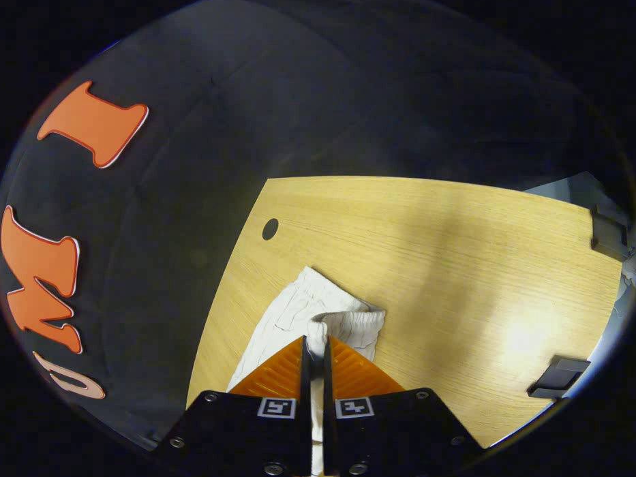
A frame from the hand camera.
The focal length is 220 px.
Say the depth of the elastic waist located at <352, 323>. About 17.9 centimeters.
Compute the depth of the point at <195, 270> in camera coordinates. About 45.6 centimeters.
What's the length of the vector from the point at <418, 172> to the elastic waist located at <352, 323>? About 59.3 centimeters.
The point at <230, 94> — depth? About 37.9 centimeters.
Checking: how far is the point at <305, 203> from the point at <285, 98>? About 31.6 centimeters.
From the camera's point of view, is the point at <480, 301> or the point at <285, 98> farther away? The point at <285, 98>.
